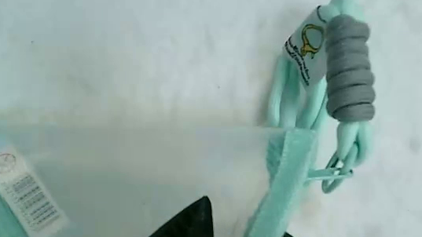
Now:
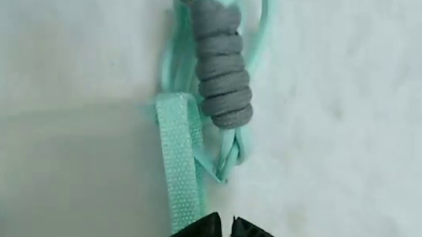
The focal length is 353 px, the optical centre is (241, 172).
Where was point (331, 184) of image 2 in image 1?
[410, 210]
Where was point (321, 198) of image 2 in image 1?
[400, 222]
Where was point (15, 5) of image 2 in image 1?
[142, 19]
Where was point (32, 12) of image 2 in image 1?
[157, 28]
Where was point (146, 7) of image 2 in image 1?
[259, 35]
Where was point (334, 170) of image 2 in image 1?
[414, 198]
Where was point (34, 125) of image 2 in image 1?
[145, 126]
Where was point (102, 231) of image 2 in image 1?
hidden
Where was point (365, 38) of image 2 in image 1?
out of view
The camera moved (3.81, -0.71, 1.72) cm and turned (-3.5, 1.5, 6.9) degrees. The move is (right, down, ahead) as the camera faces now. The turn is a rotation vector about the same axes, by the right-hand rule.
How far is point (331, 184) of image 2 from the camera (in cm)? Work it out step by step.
Same point in image 1: (410, 210)
Lens distortion: small
With the camera's turn undone = (410, 210) rotated by (3.5, -1.5, -6.9) degrees = (400, 168)
Disparity in x = 400 − 331 = 69 px
Pixels from centre = 400 − 241 = 159 px
Depth = (focal length × move right − pixels from centre × move ahead) ÷ disparity = (353 × 3.81 − 159 × 1.72) ÷ 69 = (1344.93 − 273.48) ÷ 69 = 1071.45 ÷ 69 = 15.5 cm
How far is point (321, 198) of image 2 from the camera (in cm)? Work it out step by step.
Same point in image 1: (400, 222)
Lens distortion: small
With the camera's turn undone = (400, 222) rotated by (3.5, -1.5, -6.9) degrees = (392, 181)
Disparity in x = 392 − 321 = 71 px
Pixels from centre = 392 − 241 = 151 px
Depth = (focal length × move right − pixels from centre × move ahead) ÷ disparity = (353 × 3.81 − 151 × 1.72) ÷ 71 = (1344.93 − 259.72) ÷ 71 = 1085.21 ÷ 71 = 15.3 cm
